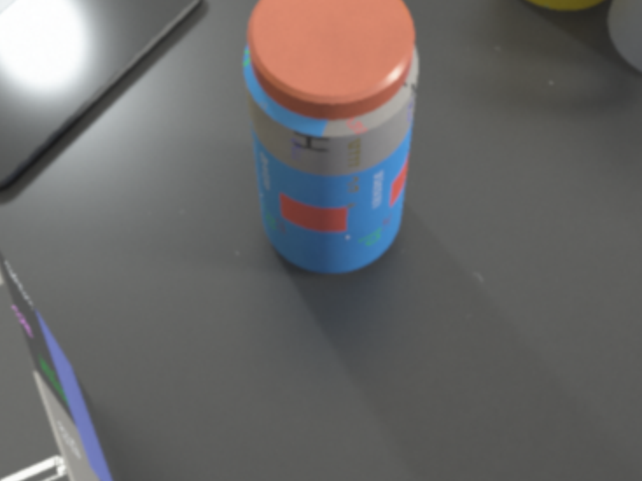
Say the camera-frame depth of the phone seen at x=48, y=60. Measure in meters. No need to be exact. Along the camera's viewing axis, the phone seen at x=48, y=60 is 0.56 metres out.
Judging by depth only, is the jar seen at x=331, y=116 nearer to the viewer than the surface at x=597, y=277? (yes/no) Yes
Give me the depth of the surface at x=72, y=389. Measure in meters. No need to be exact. The surface at x=72, y=389 has a depth from the camera of 0.42 metres.
